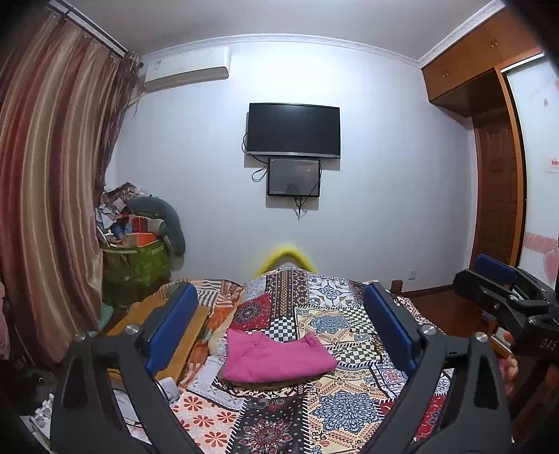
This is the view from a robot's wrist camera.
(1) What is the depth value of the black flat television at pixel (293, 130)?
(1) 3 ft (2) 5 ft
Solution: 2
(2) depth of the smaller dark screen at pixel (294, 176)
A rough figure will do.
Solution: 5 ft.
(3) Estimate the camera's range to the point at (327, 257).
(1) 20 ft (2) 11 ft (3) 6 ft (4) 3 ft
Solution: 3
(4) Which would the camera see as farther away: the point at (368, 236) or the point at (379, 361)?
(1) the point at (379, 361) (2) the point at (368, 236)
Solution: 2
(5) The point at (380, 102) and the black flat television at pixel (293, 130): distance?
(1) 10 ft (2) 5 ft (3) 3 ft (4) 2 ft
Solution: 3
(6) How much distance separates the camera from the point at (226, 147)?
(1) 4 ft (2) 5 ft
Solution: 2
